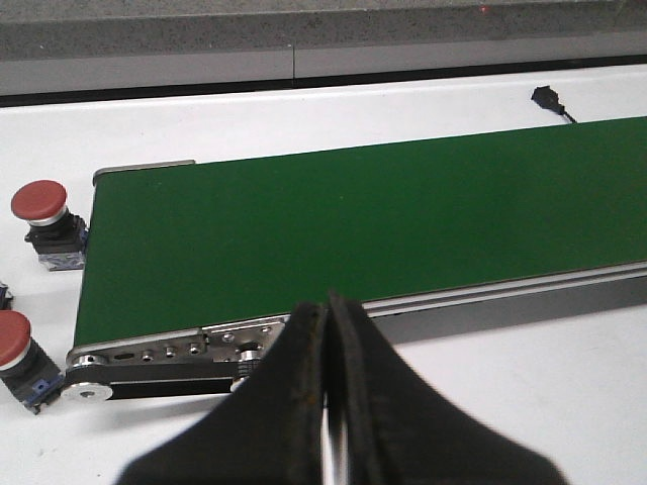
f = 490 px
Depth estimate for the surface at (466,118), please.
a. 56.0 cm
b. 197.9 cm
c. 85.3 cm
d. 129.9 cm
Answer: a. 56.0 cm
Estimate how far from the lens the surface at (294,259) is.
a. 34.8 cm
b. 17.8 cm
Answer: a. 34.8 cm
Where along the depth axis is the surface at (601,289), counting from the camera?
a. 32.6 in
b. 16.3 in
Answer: b. 16.3 in
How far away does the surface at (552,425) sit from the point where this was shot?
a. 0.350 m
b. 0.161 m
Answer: a. 0.350 m
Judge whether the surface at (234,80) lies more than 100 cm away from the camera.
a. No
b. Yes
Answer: a. No
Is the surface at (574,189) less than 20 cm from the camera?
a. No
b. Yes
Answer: a. No
